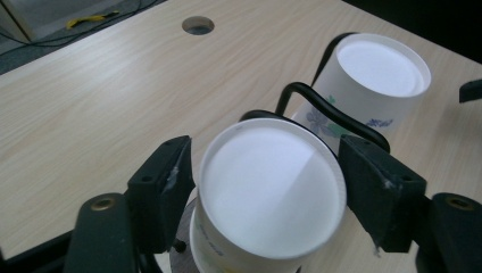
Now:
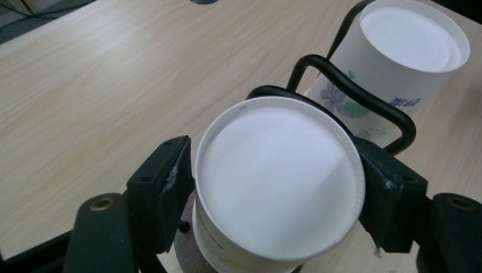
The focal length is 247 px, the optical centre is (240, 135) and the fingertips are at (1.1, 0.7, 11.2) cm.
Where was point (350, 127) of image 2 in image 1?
[333, 147]
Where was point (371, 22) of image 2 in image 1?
[346, 53]
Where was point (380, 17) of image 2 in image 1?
[354, 49]
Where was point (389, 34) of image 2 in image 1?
[362, 64]
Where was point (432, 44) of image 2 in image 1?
[399, 73]
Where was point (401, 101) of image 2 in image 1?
[377, 122]
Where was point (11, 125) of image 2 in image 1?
[11, 150]
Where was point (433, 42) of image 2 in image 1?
[400, 71]
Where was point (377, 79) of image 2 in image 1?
[354, 103]
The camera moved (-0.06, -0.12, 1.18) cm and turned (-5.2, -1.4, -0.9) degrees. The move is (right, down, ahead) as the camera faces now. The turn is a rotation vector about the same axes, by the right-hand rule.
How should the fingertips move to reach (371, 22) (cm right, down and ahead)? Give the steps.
In image 1: (346, 53)
Lens distortion: small
Corrected for the turn = (346, 53) rotated by (5.2, 1.4, 0.9) degrees = (359, 28)
Disparity in x = 359 − 371 = -12 px
Pixels from centre = 359 − 240 = 119 px
Depth = (focal length × move right − pixels from centre × move ahead) ÷ disparity = (247 × (-0.06) − 119 × 1.18) ÷ (-12) = (-14.82 − 140.42) ÷ (-12) = -155.24 ÷ (-12) = 12.9 cm
Right of the camera = (x − centre x) × depth ÷ focal length = (371 − 240) × 12.9 ÷ 247 = 6.8 cm
Down from the camera = (y − centre y) × depth ÷ focal length = (22 − 135) × 12.9 ÷ 247 = -5.9 cm
Offset = (right, down, depth) − fingertips = (6.8, -5.9, 12.9) − (1.1, 0.7, 11.2) = (5.7, -6.6, 1.7) cm
Between the fingers? no
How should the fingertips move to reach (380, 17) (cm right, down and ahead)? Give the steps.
In image 1: (354, 49)
Lens distortion: small
Corrected for the turn = (354, 49) rotated by (5.2, 1.4, 0.9) degrees = (367, 24)
Disparity in x = 367 − 380 = -13 px
Pixels from centre = 367 − 240 = 127 px
Depth = (focal length × move right − pixels from centre × move ahead) ÷ disparity = (247 × (-0.06) − 127 × 1.18) ÷ (-13) = (-14.82 − 149.86) ÷ (-13) = -164.68 ÷ (-13) = 12.7 cm
Right of the camera ≈ 7.3 cm
Down from the camera ≈ -6.2 cm
Offset = (right, down, depth) − fingertips = (7.3, -6.2, 12.7) − (1.1, 0.7, 11.2) = (6.2, -6.9, 1.5) cm
Between the fingers? no
